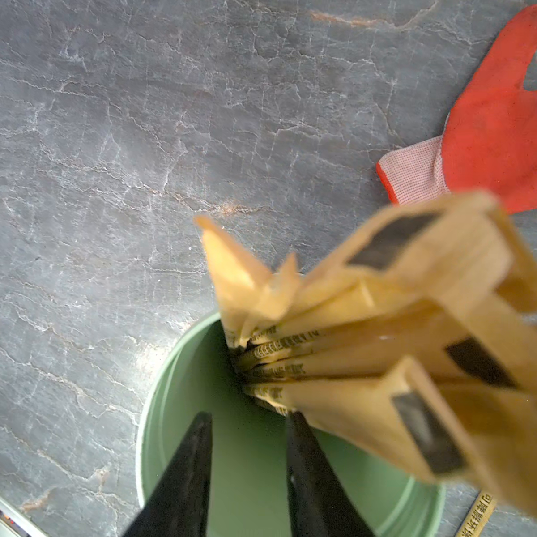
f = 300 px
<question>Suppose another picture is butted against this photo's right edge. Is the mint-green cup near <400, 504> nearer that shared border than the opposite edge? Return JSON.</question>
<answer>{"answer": "yes"}</answer>
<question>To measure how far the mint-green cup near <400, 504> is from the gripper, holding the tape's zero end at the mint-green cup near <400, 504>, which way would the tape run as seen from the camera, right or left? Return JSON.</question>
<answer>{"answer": "left"}</answer>
